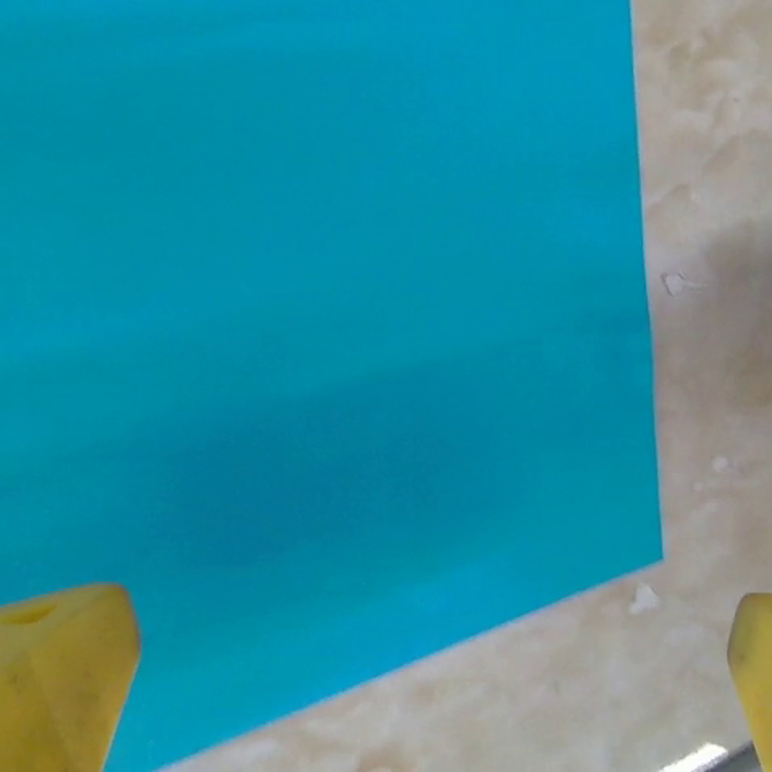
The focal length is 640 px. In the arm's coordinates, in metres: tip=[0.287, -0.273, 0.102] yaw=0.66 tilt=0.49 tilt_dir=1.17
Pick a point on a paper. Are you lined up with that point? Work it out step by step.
Paper: at (278, 320)
Where the gripper would land: (297, 453)
Gap right in the image ≈ -0.004 m
Gap up in the image ≈ 0.036 m
Image right, in the arm's axes = (cos(yaw), sin(yaw)) = (cos(0.66), sin(0.66)) = (0.790, 0.613)
Image up, in the arm's axes = (-sin(yaw), cos(yaw)) = (-0.613, 0.790)
Move = gap right × image right + gap up × image up = -0.004 × (0.790, 0.613) + 0.036 × (-0.613, 0.790) = (-0.025, 0.026) m
Goal = tip + move = (0.287, -0.273) + (-0.025, 0.026) = (0.262, -0.247) m
Distance to move = √((-0.025)² + 0.026²) = 0.036 m
Lined up (within 0.02 m)? 0.036 ≥ 0.02, so no
